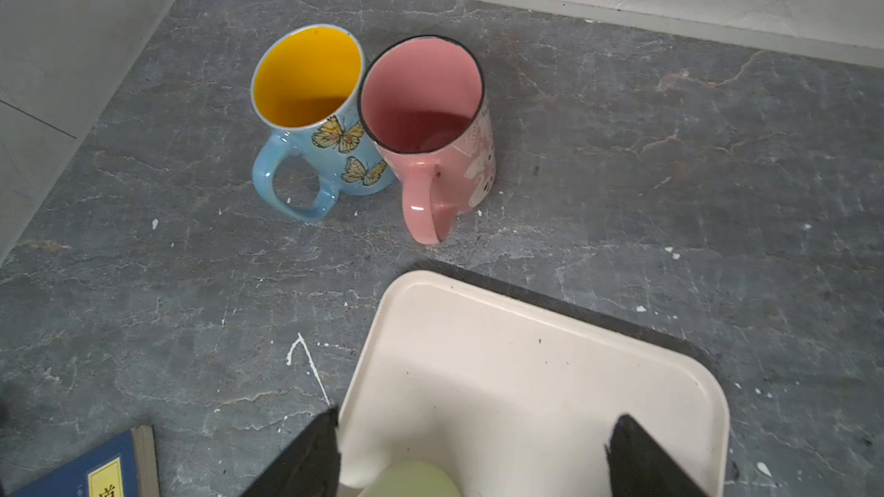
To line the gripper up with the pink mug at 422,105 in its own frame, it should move 4.8 cm to the left and 2.9 cm up.
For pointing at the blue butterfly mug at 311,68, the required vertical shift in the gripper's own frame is up.
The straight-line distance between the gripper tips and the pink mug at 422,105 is 25.1 cm.
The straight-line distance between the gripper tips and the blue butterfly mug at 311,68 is 29.6 cm.
